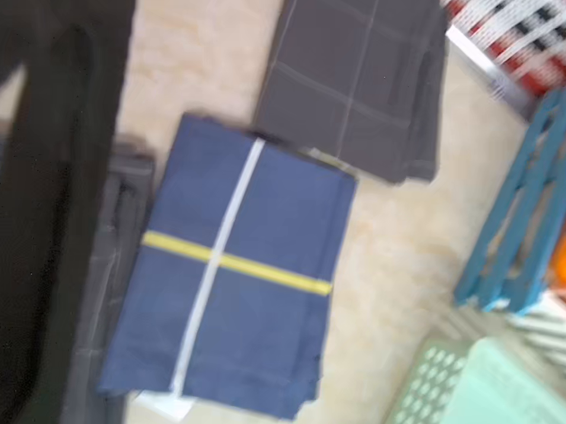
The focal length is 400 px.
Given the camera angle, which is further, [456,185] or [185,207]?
[456,185]

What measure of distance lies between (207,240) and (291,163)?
104 mm

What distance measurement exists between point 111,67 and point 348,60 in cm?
39.9

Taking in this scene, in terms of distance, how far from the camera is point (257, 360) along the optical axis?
0.365 metres

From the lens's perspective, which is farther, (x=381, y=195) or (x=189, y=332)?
(x=381, y=195)

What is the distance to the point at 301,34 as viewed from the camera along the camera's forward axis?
423 mm

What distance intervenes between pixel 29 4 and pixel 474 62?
578mm

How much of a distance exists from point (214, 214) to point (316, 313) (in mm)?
127

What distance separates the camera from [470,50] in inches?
20.26

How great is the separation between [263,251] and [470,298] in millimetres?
240

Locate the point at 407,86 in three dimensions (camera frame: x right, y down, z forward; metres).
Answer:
(0.152, -0.144, 0.457)

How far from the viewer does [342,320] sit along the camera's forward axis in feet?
1.401

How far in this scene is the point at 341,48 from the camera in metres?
0.437

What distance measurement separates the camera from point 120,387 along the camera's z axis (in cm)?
33.2

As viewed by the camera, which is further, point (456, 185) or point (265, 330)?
point (456, 185)

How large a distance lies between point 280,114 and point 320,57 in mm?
85

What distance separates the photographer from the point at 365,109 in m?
0.434

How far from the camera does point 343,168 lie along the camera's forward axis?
0.431 metres

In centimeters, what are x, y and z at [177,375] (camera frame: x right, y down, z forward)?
(-8.1, 11.8, 34.5)

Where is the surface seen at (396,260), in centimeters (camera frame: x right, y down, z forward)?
(13.0, 4.8, 45.3)

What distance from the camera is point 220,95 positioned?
16.26 inches
